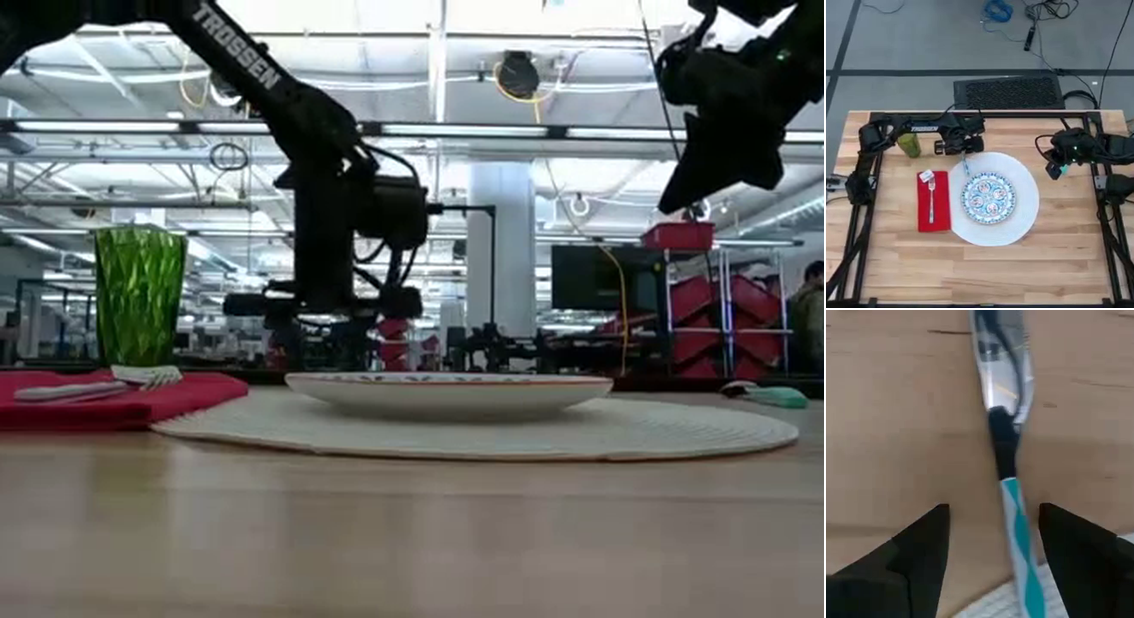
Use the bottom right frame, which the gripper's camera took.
Operator: Fingertips to the spoon at <1006, 446>, what's the distance? Reply in plain English.
Robot: 28 millimetres in a straight line.
